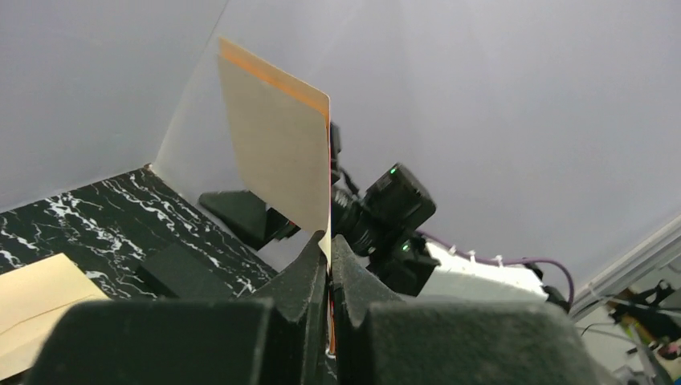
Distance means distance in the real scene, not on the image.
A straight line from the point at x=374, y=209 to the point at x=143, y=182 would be 659 mm long.
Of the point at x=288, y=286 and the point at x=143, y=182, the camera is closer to the point at x=288, y=286.
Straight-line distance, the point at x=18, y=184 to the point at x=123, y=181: 224 mm.
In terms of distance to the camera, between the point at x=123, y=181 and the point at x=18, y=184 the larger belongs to the point at x=123, y=181.
